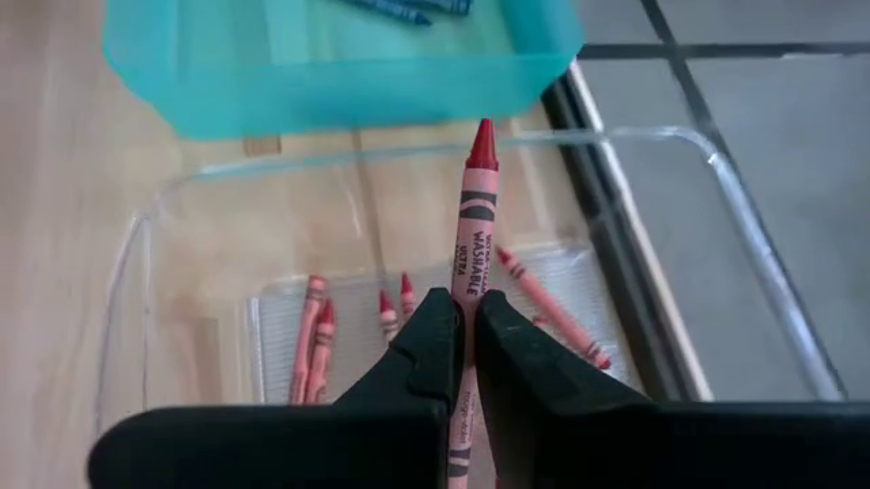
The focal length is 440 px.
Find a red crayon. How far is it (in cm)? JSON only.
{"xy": [472, 219], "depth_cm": 10.0}
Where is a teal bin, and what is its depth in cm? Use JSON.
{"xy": [341, 68], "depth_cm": 22.8}
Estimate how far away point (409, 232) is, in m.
0.266
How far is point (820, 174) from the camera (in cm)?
151.1
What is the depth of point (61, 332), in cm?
21.6
